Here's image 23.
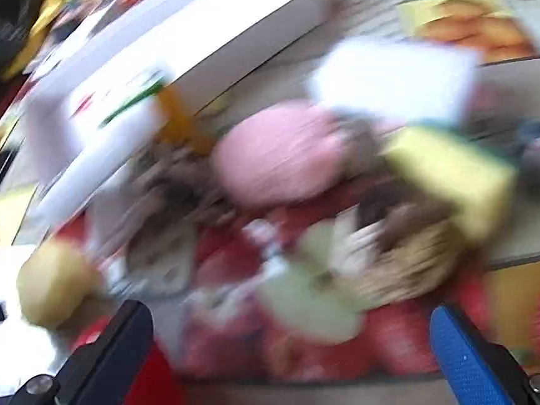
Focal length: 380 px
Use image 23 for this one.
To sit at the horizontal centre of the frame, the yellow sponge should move left.
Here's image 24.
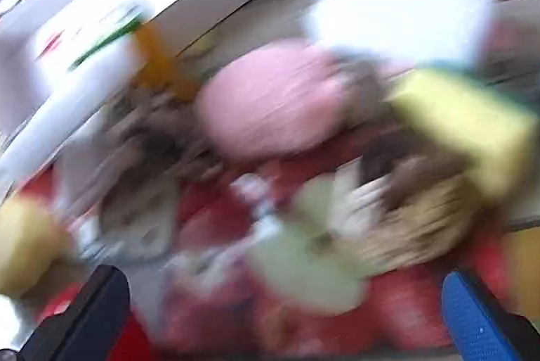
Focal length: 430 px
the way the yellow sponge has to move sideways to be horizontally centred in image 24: left.
